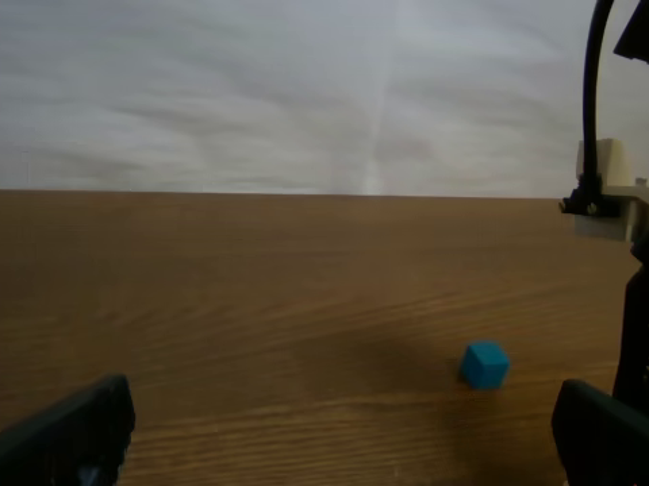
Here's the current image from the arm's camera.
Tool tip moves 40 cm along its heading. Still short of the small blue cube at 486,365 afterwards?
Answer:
nope
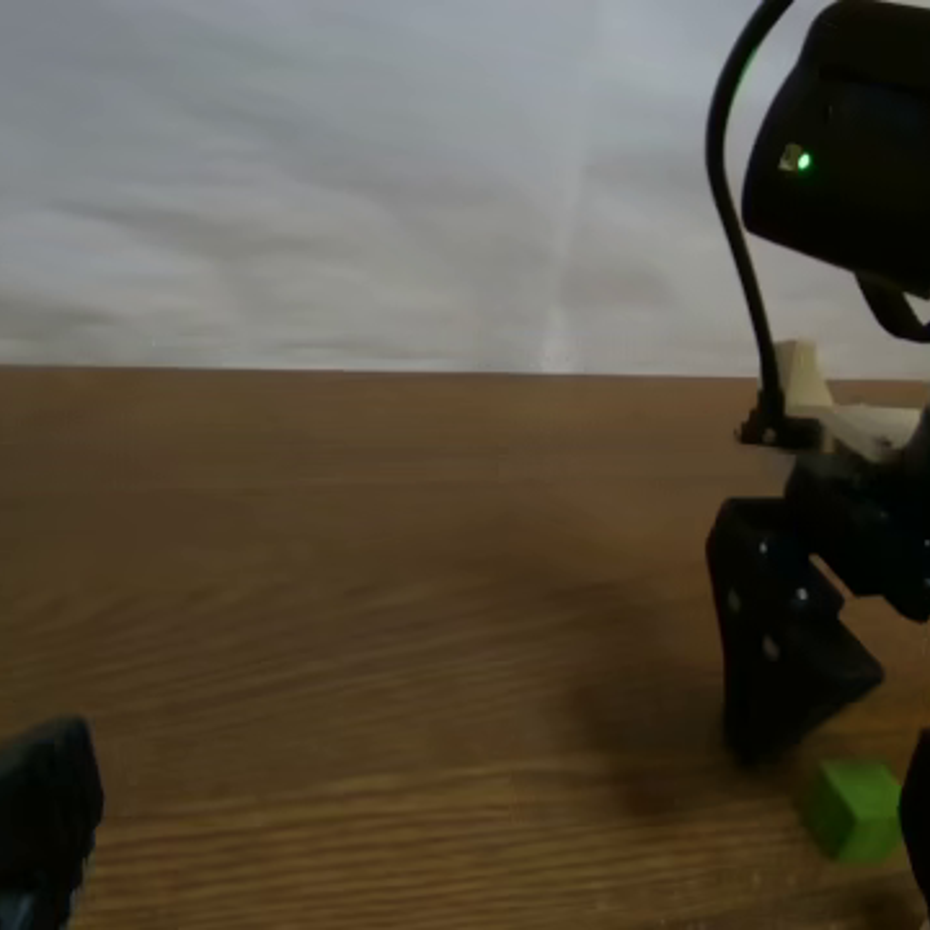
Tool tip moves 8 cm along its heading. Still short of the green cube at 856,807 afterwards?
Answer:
yep
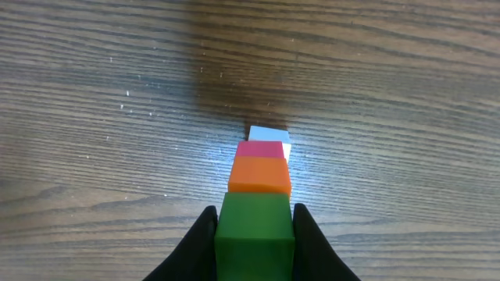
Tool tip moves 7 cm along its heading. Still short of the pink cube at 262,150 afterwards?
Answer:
nope
